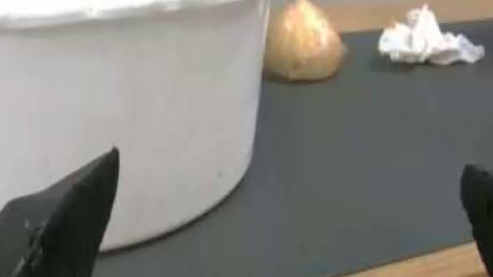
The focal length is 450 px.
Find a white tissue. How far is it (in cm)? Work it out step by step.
Position in the image: (411, 42)
Edge pixels: (430, 62), (434, 15)
Span in pixels = sqrt((434 - 430)**2 + (62 - 15)**2) = 47 px
True span ~ 4.6 cm
Depth = focal length * true span / span in pixels = 450 * 4.6 / 47 = 44.0 cm
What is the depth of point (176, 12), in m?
0.179
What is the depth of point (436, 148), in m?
0.304
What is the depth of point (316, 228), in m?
0.237
